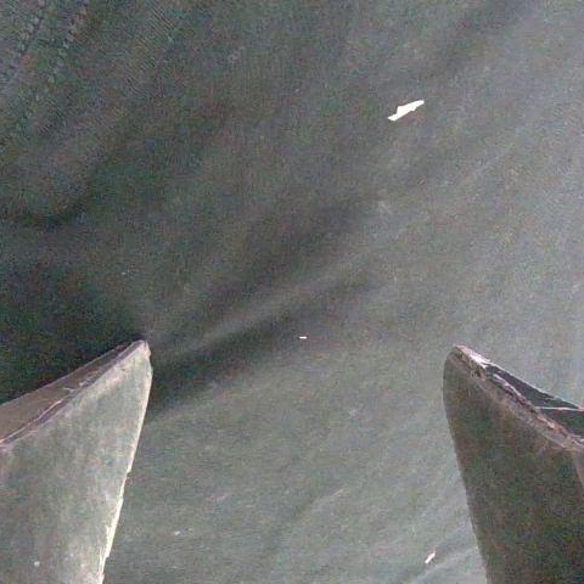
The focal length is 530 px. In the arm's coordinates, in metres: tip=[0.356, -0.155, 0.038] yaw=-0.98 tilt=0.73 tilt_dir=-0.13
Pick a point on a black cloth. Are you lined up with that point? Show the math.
Black cloth: pixel (100, 175)
Going straight down, the gripper lands at: (254, 333)
Gap right in the picture ~ -0.043 m
Gap up in the picture ~ 0.051 m
Picture right, in the arm's axes = (cos(yaw), sin(yaw)) = (cos(-0.98), sin(-0.98)) = (0.557, -0.830)
Picture up, in the arm's axes = (-sin(yaw), cos(yaw)) = (0.830, 0.557)
Move = gap right * picture right + gap up * picture up = -0.043 * (0.557, -0.830) + 0.051 * (0.830, 0.557) = (0.018, 0.064) m
Target = tip + move = (0.356, -0.155) + (0.018, 0.064) = (0.374, -0.091) m
Distance to move = sqrt(0.018**2 + 0.064**2) = 0.066 m
Lined up (within 0.02 m)? 0.066 >= 0.02, so no
